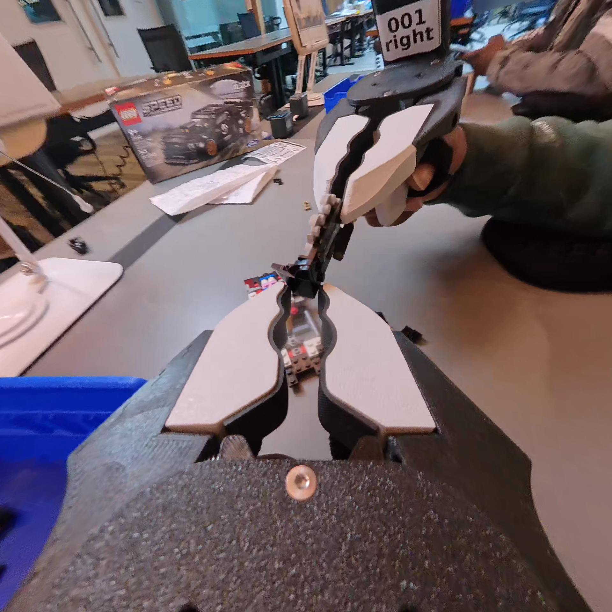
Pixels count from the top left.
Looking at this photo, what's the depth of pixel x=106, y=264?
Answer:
I'd estimate 13.9 inches.
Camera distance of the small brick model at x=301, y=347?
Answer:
It's roughly 8.8 inches from the lens.
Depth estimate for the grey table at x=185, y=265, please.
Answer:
13.3 inches or so.
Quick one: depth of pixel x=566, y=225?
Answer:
Around 10.0 inches.
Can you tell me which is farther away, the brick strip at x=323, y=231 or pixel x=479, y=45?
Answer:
Pixel x=479, y=45, I'd say.
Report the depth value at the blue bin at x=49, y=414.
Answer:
It's 5.4 inches away.
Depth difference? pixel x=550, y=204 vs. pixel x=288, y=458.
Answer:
I'd say 2.6 inches.
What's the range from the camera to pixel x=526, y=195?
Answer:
The depth is 9.5 inches.
